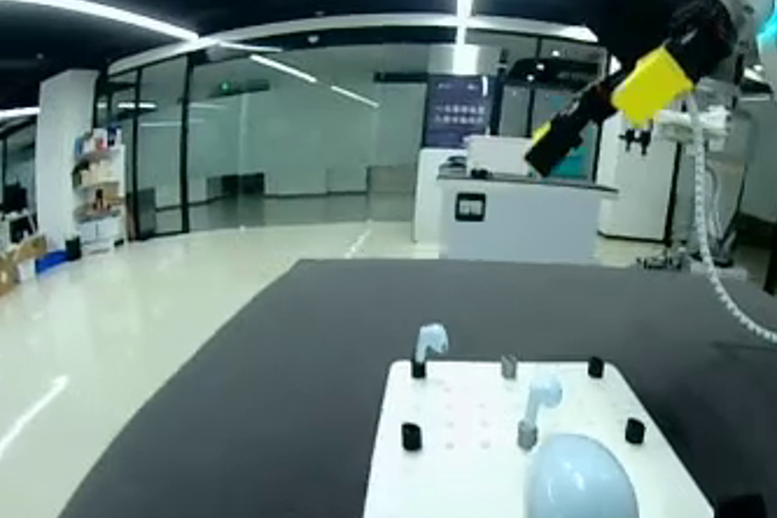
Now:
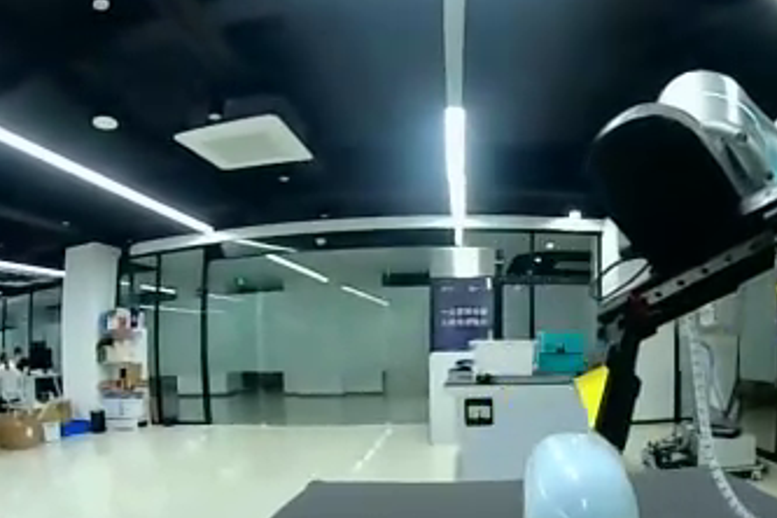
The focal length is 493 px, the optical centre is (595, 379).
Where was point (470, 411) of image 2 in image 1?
[460, 206]
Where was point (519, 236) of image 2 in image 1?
[525, 40]
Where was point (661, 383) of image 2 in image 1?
[655, 203]
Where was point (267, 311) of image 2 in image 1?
[251, 113]
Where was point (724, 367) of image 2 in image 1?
[726, 196]
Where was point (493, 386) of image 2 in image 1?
[487, 181]
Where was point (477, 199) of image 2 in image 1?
[485, 0]
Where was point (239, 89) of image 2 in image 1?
out of view
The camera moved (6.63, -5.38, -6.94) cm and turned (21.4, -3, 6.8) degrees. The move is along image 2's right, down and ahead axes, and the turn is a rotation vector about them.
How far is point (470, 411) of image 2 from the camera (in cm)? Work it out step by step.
Match in image 1: (460, 206)
Lens distortion: too large to triangulate
Estimated depth ≈ 251.6 cm
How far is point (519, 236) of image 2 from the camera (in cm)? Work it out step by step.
Match in image 1: (525, 40)
Lens distortion: too large to triangulate
Estimated depth ≈ 505.6 cm
